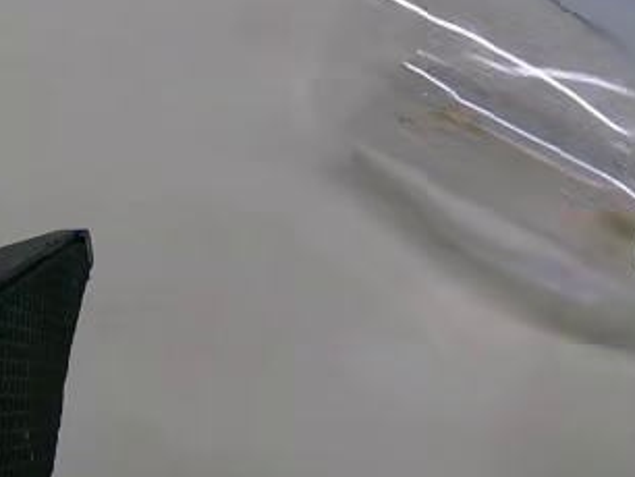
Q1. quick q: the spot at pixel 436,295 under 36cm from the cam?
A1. Yes.

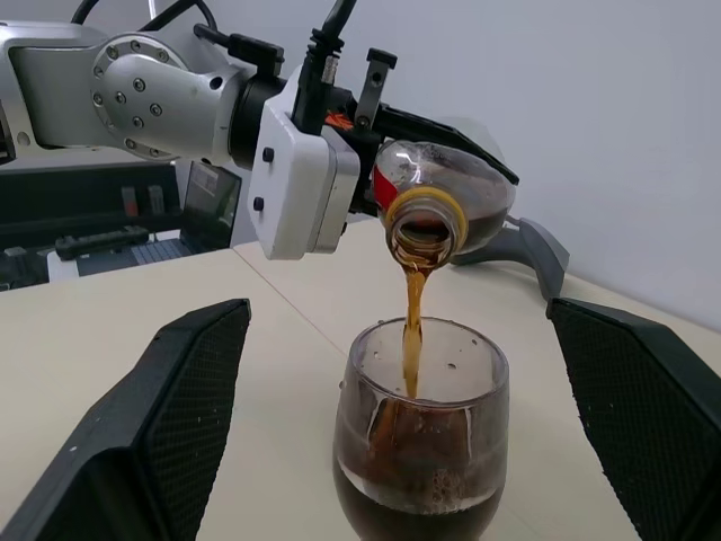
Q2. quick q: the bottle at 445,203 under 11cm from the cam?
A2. No.

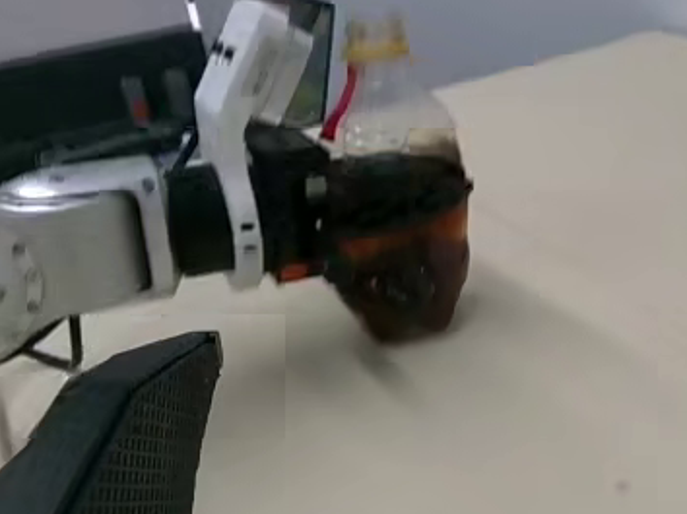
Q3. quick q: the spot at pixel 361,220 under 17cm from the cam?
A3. No.

